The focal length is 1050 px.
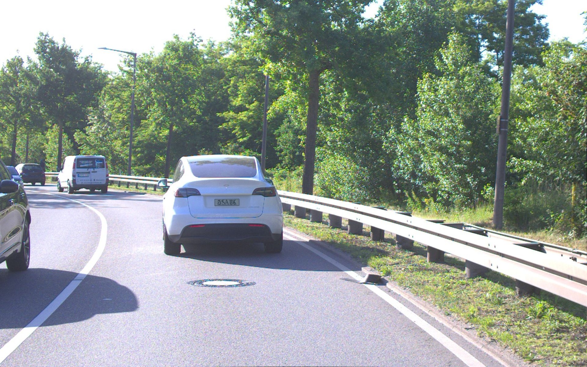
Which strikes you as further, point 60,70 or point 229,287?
point 60,70

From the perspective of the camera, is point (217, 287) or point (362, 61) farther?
point (362, 61)

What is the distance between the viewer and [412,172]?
35448 mm

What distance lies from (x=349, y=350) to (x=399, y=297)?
3356 millimetres

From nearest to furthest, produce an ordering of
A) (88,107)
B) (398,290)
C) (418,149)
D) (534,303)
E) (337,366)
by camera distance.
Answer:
(337,366)
(534,303)
(398,290)
(418,149)
(88,107)

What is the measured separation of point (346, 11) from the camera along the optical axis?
28.9 m

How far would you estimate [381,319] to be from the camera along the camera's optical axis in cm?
1014

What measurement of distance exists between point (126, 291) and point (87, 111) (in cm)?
6216

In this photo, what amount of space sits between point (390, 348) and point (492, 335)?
0.90 meters

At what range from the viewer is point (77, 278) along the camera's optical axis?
1354cm

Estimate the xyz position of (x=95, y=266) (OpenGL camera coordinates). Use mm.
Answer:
(-2833, -1243, -15163)

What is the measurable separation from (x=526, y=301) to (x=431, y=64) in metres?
29.8

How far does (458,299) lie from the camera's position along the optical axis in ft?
34.3

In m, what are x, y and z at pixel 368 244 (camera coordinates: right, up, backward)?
(1.29, -1.07, -17.55)

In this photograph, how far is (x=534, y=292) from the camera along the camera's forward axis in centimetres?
986

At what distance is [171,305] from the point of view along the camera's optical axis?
36.5 feet

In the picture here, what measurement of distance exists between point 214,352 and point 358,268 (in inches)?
264

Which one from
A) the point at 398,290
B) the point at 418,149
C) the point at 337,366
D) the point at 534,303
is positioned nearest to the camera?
the point at 337,366

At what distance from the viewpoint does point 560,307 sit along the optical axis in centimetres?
929

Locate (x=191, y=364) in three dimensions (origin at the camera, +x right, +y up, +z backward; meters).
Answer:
(-0.75, -1.38, -7.88)

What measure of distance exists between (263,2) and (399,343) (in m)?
19.1

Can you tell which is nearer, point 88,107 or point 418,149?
point 418,149

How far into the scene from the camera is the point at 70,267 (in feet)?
48.9
